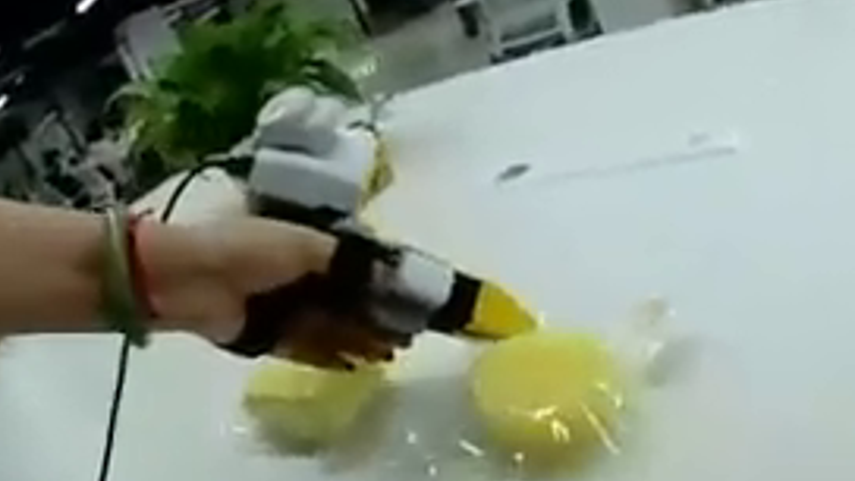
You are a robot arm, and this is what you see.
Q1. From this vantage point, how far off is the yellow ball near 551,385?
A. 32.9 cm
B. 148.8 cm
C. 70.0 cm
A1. A. 32.9 cm

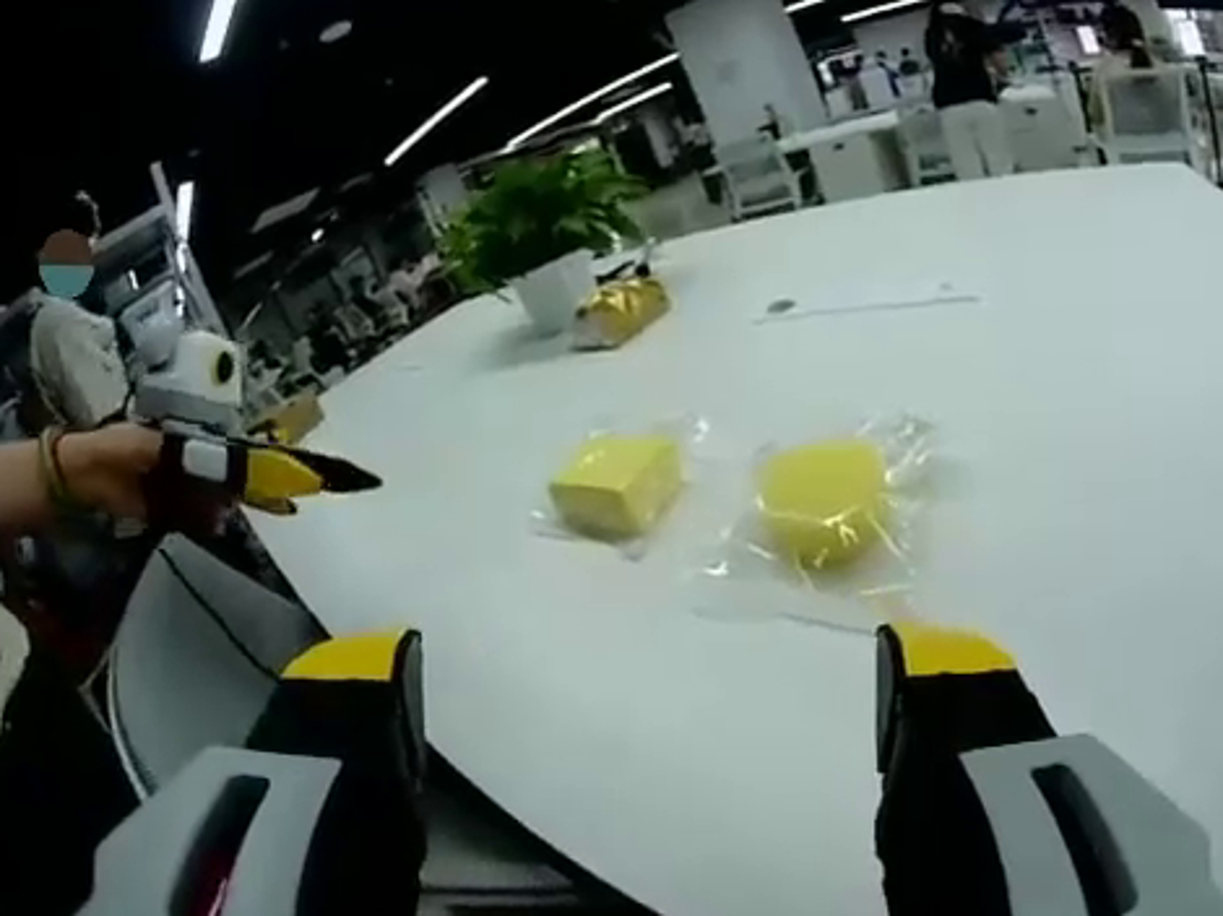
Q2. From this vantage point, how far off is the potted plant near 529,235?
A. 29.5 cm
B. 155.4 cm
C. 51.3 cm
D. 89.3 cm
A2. D. 89.3 cm

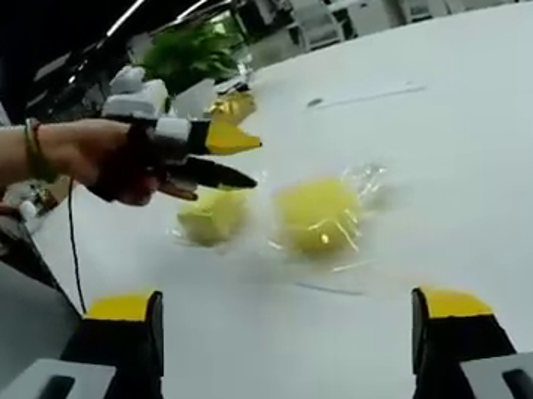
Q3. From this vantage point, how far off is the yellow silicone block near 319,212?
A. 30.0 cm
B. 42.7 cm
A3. A. 30.0 cm

